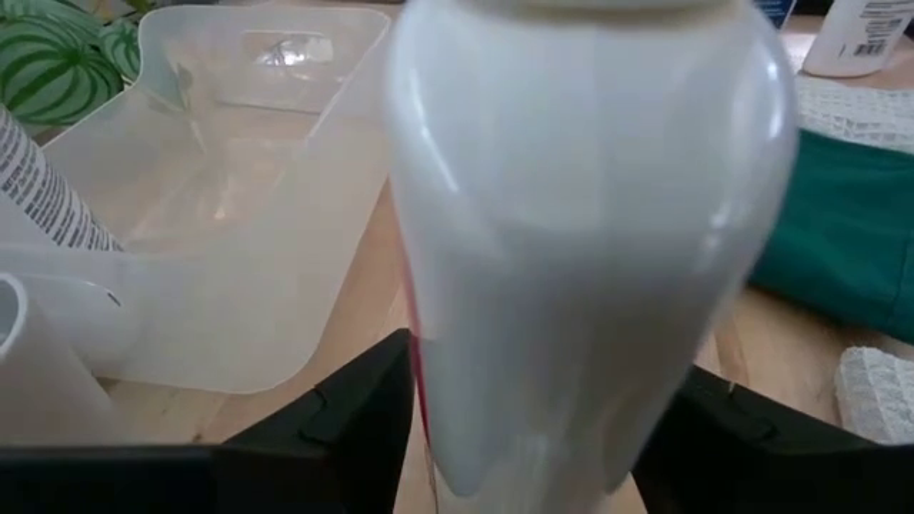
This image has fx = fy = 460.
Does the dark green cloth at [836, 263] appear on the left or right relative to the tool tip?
Right.
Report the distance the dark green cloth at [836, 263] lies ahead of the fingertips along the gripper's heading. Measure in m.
Approx. 0.081 metres.
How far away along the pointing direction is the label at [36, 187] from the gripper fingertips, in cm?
Approx. 5.2 centimetres.
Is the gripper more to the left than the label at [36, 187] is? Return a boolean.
False
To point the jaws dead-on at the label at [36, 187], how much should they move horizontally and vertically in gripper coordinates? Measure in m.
Left by 0.150 metres, up by 0.027 metres.
